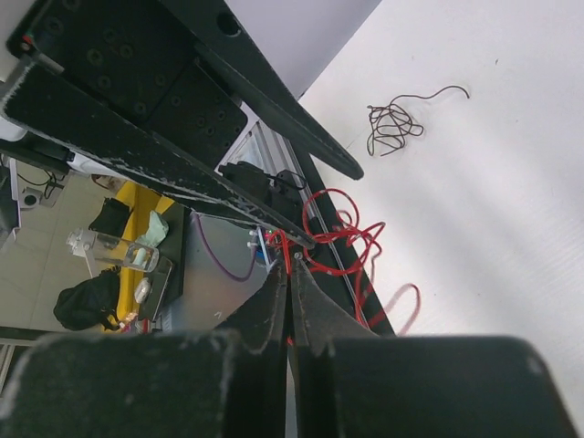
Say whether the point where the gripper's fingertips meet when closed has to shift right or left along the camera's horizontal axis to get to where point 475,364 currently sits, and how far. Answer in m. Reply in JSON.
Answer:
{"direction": "right", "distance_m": 0.018}

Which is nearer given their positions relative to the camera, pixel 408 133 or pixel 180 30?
pixel 180 30

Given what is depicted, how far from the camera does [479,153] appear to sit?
391 millimetres

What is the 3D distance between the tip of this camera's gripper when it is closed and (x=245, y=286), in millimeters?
512

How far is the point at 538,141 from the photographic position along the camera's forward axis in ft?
1.14

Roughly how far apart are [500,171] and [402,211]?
11.6cm

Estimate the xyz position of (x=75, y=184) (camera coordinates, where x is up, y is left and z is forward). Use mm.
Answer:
(314, 1755, 2845)

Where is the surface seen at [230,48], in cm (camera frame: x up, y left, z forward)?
(6.6, 2.4, 13.4)

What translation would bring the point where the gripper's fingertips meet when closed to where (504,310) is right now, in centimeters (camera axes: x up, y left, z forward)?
(-6.3, -19.6, 17.6)

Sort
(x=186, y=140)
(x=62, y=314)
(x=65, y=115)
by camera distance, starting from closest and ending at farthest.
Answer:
(x=65, y=115)
(x=186, y=140)
(x=62, y=314)

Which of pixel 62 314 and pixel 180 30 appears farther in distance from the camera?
pixel 62 314

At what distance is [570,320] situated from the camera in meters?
0.29

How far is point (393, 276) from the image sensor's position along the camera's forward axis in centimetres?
42.3

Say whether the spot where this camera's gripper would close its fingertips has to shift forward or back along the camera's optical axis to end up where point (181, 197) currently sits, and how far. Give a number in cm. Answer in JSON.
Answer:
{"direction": "forward", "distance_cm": 3.6}

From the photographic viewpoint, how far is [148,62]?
5.51 inches

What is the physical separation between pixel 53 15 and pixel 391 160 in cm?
42.4

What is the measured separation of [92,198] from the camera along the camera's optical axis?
290.4 cm

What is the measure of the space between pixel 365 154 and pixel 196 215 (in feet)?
1.63

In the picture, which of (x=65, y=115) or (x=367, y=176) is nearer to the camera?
(x=65, y=115)

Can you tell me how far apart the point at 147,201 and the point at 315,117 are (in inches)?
96.73

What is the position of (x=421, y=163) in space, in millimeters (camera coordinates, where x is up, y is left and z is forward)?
(75, -160, 444)

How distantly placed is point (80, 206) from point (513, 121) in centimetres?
309.2

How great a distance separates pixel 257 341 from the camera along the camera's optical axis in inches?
2.72

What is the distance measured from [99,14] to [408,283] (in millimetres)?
374

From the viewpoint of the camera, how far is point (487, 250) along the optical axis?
353mm

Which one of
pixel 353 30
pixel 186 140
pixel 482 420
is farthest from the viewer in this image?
pixel 353 30

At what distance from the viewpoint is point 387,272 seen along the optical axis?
1.417ft
